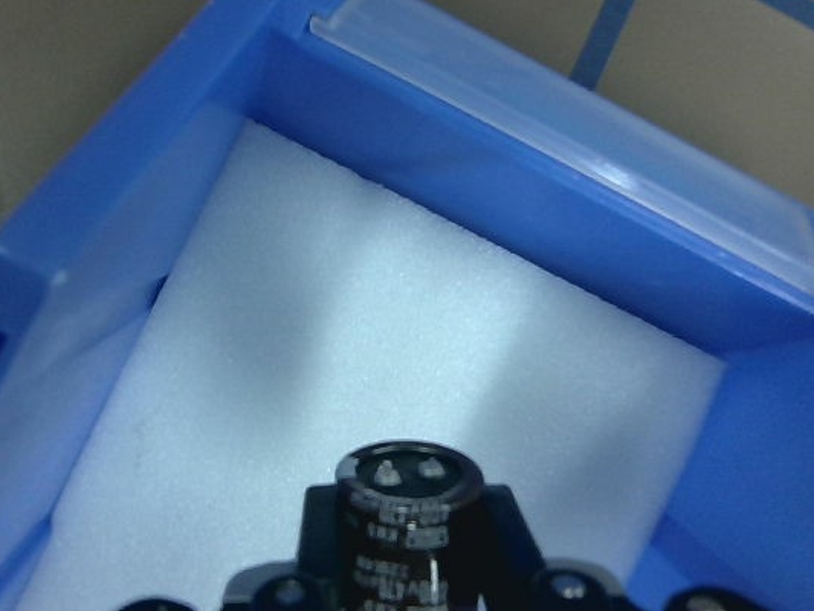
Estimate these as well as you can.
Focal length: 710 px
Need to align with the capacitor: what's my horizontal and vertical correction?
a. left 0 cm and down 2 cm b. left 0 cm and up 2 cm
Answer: b
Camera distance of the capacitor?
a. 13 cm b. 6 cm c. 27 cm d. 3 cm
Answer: a
